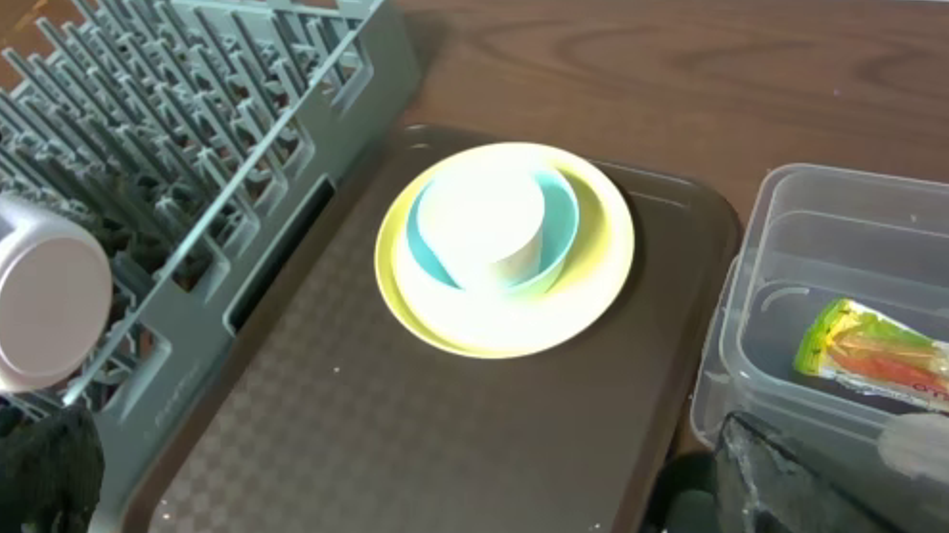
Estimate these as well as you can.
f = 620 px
Please report the distance between the fingertips and the small white cup located at (2, 307). Round it.
0.30 meters

Is the snack wrapper located at (861, 351) leftward or rightward of the gripper?
right

Along the line the hand is pointing, how far ahead of the fingertips does the snack wrapper located at (861, 351) lie? Round it.
0.21 meters

